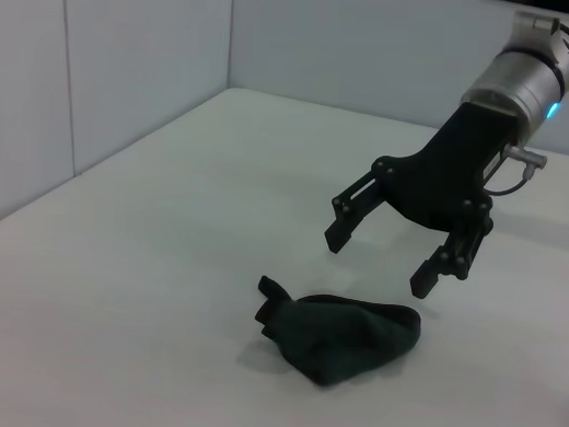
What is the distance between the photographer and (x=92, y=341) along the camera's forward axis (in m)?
0.483

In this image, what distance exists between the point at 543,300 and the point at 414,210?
18.0cm

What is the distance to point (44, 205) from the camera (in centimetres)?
64.6

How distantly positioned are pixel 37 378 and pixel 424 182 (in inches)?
12.04

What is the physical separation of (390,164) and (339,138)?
377 millimetres

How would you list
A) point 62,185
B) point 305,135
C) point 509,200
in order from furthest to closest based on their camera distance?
point 305,135 > point 509,200 > point 62,185

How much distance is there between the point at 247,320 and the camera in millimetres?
526

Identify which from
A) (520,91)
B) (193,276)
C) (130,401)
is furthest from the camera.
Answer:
(193,276)

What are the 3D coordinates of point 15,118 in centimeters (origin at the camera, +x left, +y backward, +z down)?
(24.3, -60.1, -8.6)

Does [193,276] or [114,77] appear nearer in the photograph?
[193,276]

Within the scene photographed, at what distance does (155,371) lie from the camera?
46.2 centimetres

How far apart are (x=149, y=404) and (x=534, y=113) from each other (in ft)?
1.141

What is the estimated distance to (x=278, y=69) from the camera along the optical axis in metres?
0.998

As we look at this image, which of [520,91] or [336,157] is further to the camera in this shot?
[336,157]

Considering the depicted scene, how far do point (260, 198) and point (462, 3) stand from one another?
40.3 cm

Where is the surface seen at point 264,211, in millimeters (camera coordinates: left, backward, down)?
(21, -688, -2)

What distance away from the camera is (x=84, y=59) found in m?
0.672

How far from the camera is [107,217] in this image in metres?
0.641

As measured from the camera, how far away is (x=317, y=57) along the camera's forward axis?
3.193ft

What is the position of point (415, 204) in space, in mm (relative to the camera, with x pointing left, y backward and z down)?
(-98, -503, -7)

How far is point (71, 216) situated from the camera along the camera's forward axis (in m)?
0.635

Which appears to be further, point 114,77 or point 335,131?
point 335,131

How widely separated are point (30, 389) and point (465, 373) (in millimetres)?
308
